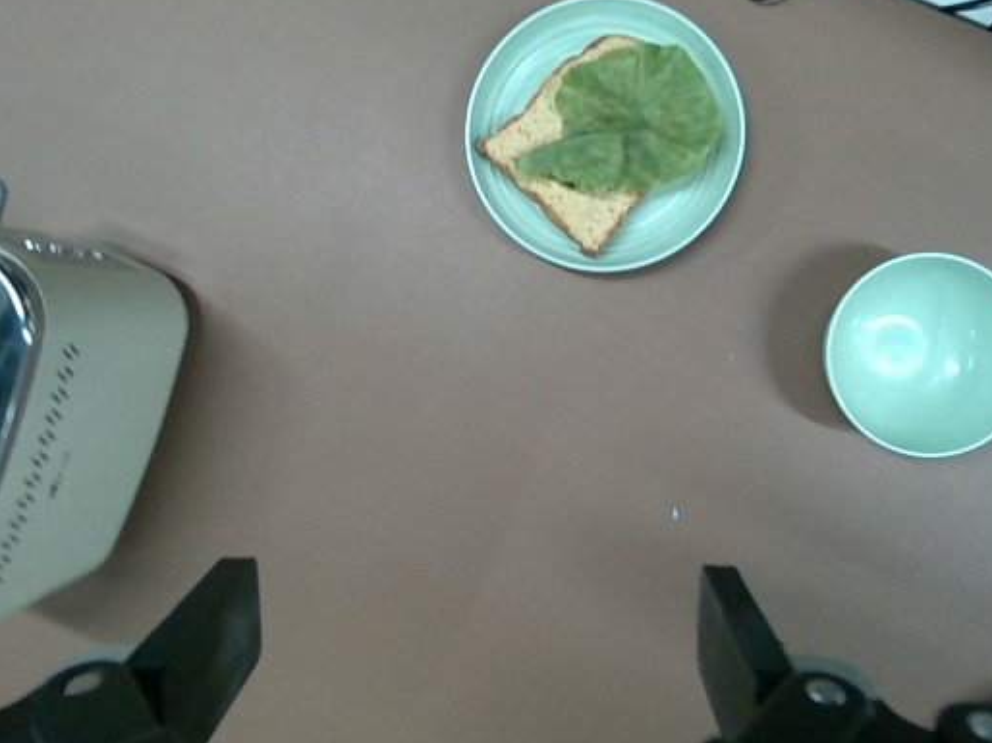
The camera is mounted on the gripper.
I need to move sideways to line up with the toaster, and the move is 25.9 centimeters left.
The planar move that aligns the end effector with the plate at x=668, y=219 is 11.3 centimeters right and 10.4 centimeters up.
Aiming the end effector at the toaster requires, in the camera image, a move up.
